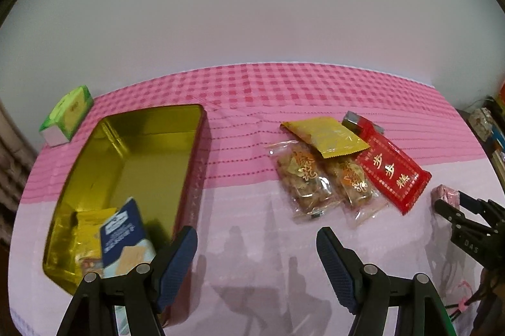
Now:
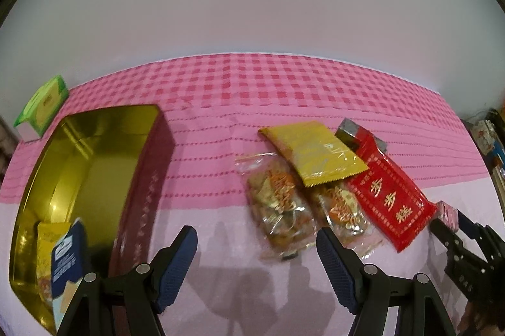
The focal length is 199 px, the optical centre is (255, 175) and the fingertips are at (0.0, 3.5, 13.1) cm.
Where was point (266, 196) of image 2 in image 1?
[294, 169]
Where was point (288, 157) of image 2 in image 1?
[307, 140]
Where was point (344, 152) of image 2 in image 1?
[350, 136]
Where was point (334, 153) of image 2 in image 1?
[342, 136]
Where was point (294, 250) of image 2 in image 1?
[319, 210]
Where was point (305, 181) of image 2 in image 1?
[323, 154]
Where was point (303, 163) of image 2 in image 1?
[320, 143]
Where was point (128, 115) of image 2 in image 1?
[171, 114]
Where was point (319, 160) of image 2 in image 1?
[332, 141]
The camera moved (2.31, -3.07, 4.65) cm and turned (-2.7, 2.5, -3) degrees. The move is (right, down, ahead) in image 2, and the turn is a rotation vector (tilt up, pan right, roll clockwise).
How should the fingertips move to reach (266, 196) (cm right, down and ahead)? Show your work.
In image 1: (294, 169)
Lens distortion: small
With the camera's turn undone = (294, 169) rotated by (2.7, -2.5, 3) degrees = (286, 161)
Disparity in y = 161 - 196 = -35 px
Pixels from centre = 161 - 175 = -14 px
Depth = (focal length * move down - pixels from centre * move ahead) / disparity = (199 * (-3.07) - (-14) * 4.65) / (-35) = (-610.93 - (-65.1)) / (-35) = -545.83 / (-35) = 15.6 cm
Right of the camera = (x - centre x) * depth / focal length = (266 - 255) * 15.6 / 199 = 0.9 cm
Down from the camera = (y - centre y) * depth / focal length = (196 - 175) * 15.6 / 199 = 1.6 cm
Offset = (right, down, depth) - fingertips = (0.9, 1.6, 15.6) - (0.0, 3.5, 13.1) = (0.9, -1.9, 2.5) cm
Would the fingertips close on that exact spot? no
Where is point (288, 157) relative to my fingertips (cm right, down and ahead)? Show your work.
In image 1: (307, 140)
Lens distortion: small
With the camera's turn undone = (307, 140) rotated by (2.7, -2.5, 3) degrees = (300, 133)
Disparity in y = 133 - 157 = -24 px
Pixels from centre = 133 - 175 = -42 px
Depth = (focal length * move down - pixels from centre * move ahead) / disparity = (199 * (-3.07) - (-42) * 4.65) / (-24) = (-610.93 - (-195.3)) / (-24) = -415.63 / (-24) = 17.3 cm
Right of the camera = (x - centre x) * depth / focal length = (288 - 255) * 17.3 / 199 = 2.9 cm
Down from the camera = (y - centre y) * depth / focal length = (157 - 175) * 17.3 / 199 = -1.6 cm
Offset = (right, down, depth) - fingertips = (2.9, -1.6, 17.3) - (0.0, 3.5, 13.1) = (2.9, -5.1, 4.2) cm
Would the fingertips close on that exact spot? no
